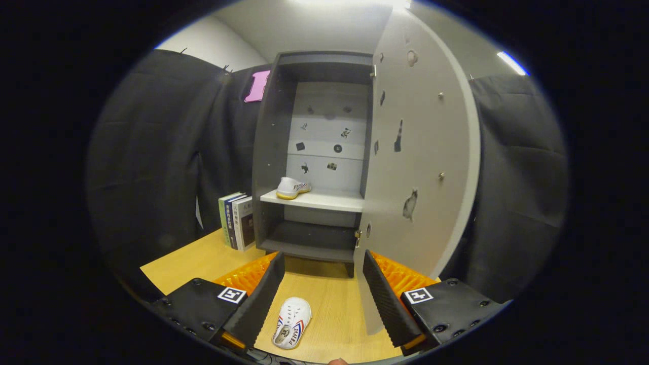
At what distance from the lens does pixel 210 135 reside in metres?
0.535

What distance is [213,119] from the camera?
52.5cm
